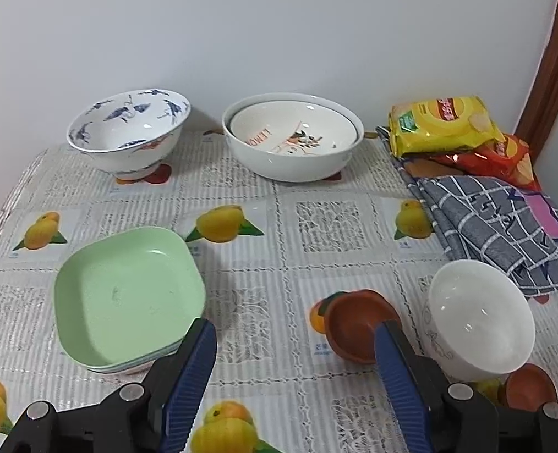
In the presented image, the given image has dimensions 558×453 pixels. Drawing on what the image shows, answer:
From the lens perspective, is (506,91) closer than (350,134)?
No

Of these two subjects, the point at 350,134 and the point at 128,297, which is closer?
the point at 128,297

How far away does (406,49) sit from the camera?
0.491m

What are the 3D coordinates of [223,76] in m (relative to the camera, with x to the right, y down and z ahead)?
(-0.090, -0.240, 0.501)

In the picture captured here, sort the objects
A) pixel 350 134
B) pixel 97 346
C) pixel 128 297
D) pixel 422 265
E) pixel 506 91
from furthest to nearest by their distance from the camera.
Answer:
pixel 506 91, pixel 350 134, pixel 422 265, pixel 128 297, pixel 97 346

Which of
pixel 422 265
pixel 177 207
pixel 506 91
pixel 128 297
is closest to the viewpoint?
pixel 128 297

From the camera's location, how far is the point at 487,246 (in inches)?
12.67

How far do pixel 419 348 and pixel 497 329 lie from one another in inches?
3.44

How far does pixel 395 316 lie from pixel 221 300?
0.167m

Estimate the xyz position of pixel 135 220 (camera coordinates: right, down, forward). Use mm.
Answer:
(-178, -9, 393)

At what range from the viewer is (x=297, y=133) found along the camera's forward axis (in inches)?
20.84

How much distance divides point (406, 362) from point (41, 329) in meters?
0.350

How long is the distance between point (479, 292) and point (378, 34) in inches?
16.57

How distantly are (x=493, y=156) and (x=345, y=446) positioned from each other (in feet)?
1.578

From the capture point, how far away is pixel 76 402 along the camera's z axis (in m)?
0.234

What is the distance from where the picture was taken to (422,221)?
422 millimetres

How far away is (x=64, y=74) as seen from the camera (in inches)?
17.40

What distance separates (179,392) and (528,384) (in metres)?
0.338

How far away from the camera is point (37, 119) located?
478mm

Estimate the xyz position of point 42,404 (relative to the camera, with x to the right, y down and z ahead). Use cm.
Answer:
(-6.2, 4.5, 6.2)

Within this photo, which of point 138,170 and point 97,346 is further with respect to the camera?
point 138,170

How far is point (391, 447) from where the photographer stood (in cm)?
22.6

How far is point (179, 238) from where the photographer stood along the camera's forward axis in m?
0.321
